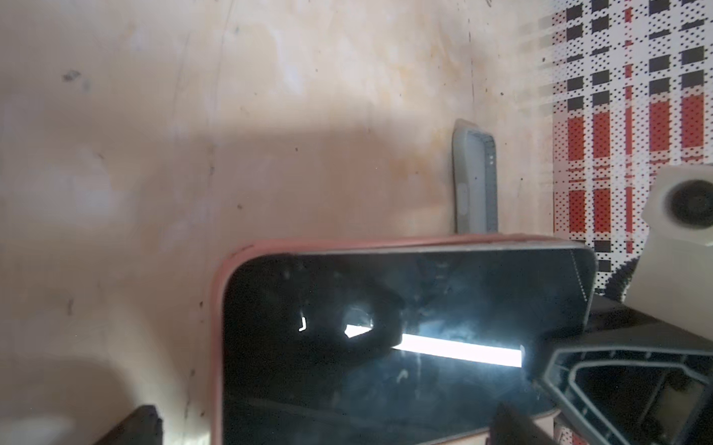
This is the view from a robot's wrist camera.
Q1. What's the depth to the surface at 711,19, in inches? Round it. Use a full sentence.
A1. The depth of the surface at 711,19 is 20 inches.

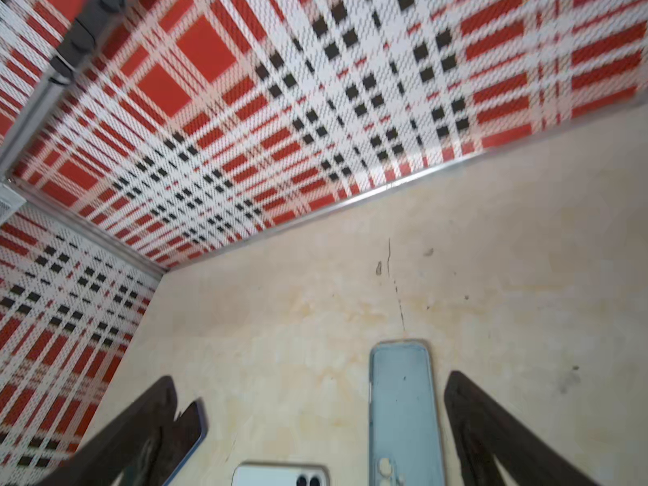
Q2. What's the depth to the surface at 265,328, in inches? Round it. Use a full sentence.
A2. The depth of the surface at 265,328 is 19 inches.

